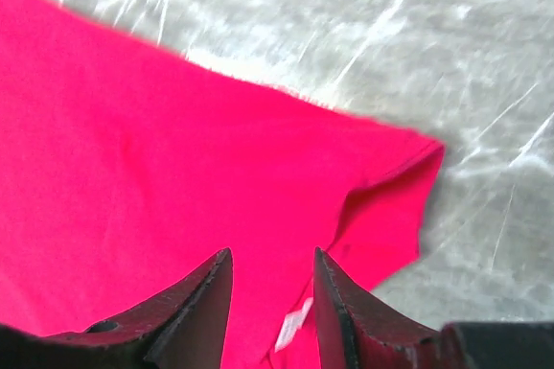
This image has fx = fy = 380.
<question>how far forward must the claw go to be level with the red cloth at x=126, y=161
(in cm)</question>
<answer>14.7 cm</answer>
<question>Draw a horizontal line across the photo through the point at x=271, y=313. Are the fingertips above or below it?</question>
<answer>above</answer>
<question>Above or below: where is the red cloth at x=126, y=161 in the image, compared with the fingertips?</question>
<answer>above</answer>
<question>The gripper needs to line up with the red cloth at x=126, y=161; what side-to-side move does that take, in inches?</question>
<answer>5.0 in left</answer>
